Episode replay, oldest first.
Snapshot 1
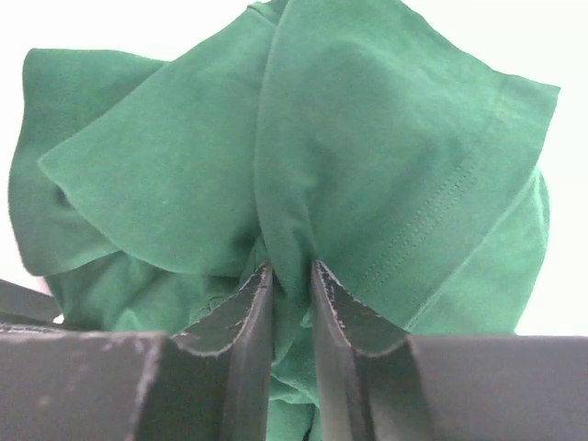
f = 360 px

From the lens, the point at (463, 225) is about 14.3 centimetres away.
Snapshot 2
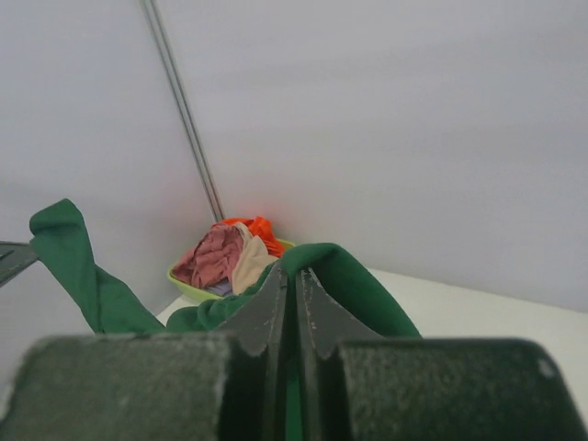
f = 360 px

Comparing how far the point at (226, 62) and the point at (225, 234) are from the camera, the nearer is the point at (226, 62).
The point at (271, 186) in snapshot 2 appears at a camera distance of 103.9 centimetres.
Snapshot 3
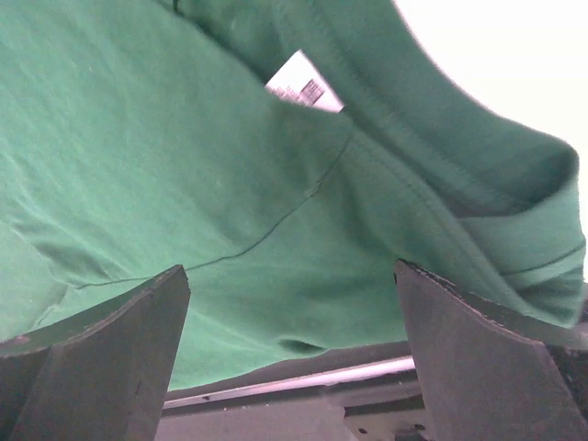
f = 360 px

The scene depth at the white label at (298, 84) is 13.3 centimetres.
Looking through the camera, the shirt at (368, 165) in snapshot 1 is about 14.5 centimetres away.
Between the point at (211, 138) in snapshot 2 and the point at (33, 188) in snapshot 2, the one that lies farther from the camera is the point at (211, 138) in snapshot 2.
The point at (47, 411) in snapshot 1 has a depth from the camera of 3.0 centimetres.
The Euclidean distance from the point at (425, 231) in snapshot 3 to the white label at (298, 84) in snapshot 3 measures 7.4 centimetres.
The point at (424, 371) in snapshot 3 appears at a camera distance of 11.7 centimetres.
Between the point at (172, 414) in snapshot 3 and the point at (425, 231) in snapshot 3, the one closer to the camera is the point at (425, 231) in snapshot 3.
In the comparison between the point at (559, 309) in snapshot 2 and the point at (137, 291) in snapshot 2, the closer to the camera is the point at (559, 309) in snapshot 2.
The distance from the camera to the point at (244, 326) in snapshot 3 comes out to 19.9 centimetres.
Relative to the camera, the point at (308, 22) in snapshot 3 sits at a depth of 12.3 centimetres.
